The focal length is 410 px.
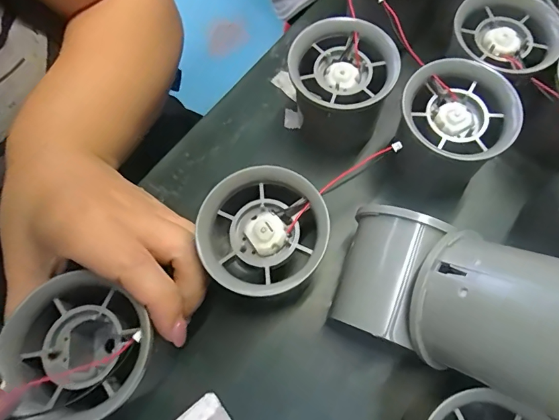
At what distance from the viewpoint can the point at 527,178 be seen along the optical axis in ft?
0.766

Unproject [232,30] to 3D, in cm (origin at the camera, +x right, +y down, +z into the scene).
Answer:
(-16.4, -63.0, 140.4)

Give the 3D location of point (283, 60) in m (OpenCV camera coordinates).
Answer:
(0.003, -0.100, 0.266)

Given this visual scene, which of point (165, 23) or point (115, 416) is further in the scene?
point (165, 23)

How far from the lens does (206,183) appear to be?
245mm

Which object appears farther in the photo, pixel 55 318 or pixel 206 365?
pixel 206 365

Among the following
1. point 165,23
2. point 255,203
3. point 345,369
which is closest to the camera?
point 255,203

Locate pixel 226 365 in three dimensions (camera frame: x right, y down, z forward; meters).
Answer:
(-0.026, 0.078, 0.214)

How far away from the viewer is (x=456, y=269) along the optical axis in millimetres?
146

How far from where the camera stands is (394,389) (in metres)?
0.202

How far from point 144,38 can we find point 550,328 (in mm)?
262

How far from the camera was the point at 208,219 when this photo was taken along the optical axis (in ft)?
0.607

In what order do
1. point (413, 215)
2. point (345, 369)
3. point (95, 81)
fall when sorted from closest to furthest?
point (413, 215)
point (345, 369)
point (95, 81)

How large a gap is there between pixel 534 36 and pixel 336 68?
0.109 metres

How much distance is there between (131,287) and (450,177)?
0.583 ft

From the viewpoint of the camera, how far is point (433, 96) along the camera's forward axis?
199 millimetres

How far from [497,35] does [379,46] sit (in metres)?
0.066

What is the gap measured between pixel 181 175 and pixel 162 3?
0.394 feet

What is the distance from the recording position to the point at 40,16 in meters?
0.229

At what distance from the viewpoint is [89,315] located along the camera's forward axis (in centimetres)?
17.8

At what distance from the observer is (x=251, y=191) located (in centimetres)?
19.1

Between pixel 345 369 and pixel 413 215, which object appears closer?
pixel 413 215

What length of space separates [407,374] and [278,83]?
0.607 feet
